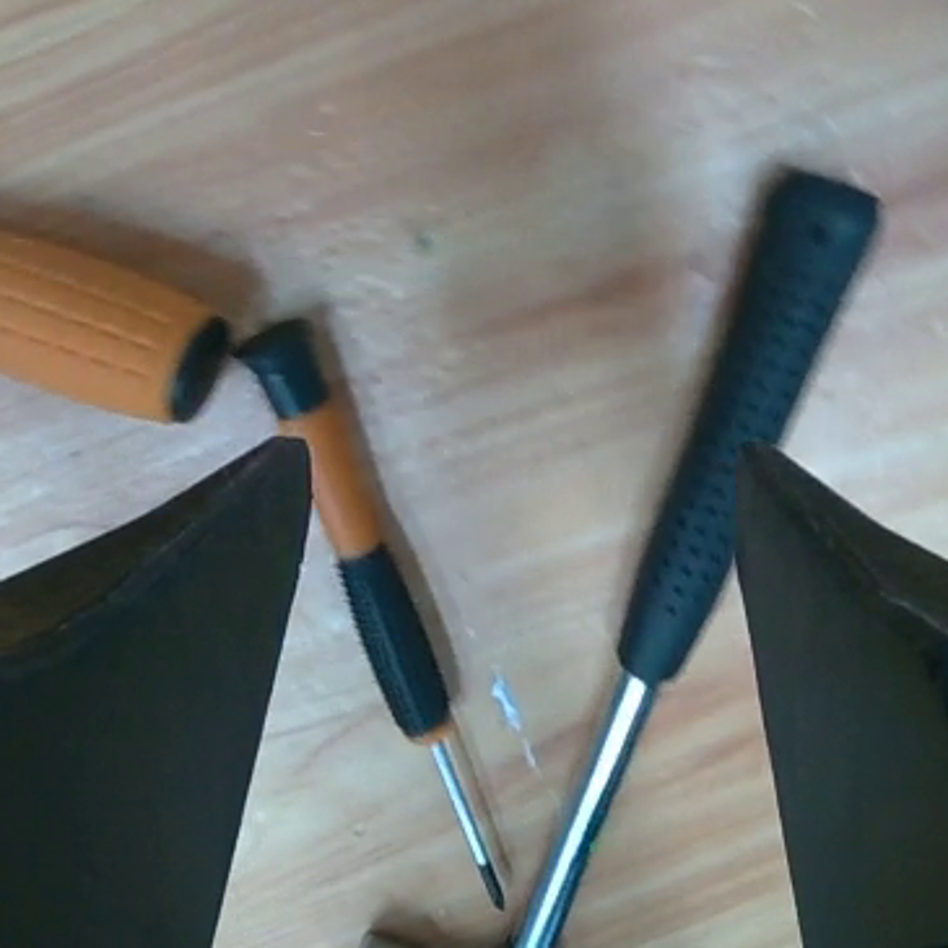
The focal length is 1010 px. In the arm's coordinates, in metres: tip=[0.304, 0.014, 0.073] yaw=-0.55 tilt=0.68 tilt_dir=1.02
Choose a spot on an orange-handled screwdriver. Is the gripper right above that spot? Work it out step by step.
Orange-handled screwdriver: pixel (35, 310)
Where the gripper would land: (528, 376)
Gap right in the image ≈ -0.087 m
Gap up in the image ≈ 0.017 m
Image right, in the arm's axes = (cos(yaw), sin(yaw)) = (cos(-0.55), sin(-0.55)) = (0.853, -0.523)
Image up, in the arm's axes = (-sin(yaw), cos(yaw)) = (0.523, 0.853)
Move = gap right · image right + gap up · image up = -0.087 · (0.853, -0.523) + 0.017 · (0.523, 0.853) = (-0.065, 0.060) m
New position = tip + move = (0.304, 0.014) + (-0.065, 0.060) = (0.239, 0.074) m
Length of the move = √((-0.065)² + 0.060²) = 0.088 m
Lined up (within 0.02 m)? 0.088 ≥ 0.02, so no
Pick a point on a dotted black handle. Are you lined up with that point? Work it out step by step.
Dotted black handle: pixel (814, 237)
Where the gripper would land: (528, 376)
Gap right in the image ≈ 0.053 m
Gap up in the image ≈ 0.030 m
Image right, in the arm's axes = (cos(yaw), sin(yaw)) = (cos(-0.55), sin(-0.55)) = (0.853, -0.523)
Image up, in the arm's axes = (-sin(yaw), cos(yaw)) = (0.523, 0.853)
Move = gap right · image right + gap up · image up = 0.053 · (0.853, -0.523) + 0.030 · (0.523, 0.853) = (0.061, -0.002) m
New position = tip + move = (0.304, 0.014) + (0.061, -0.002) = (0.365, 0.012) m
Length of the move = √(0.061² + (-0.002)²) = 0.061 m
Lined up (within 0.02 m)? 0.061 ≥ 0.02, so no
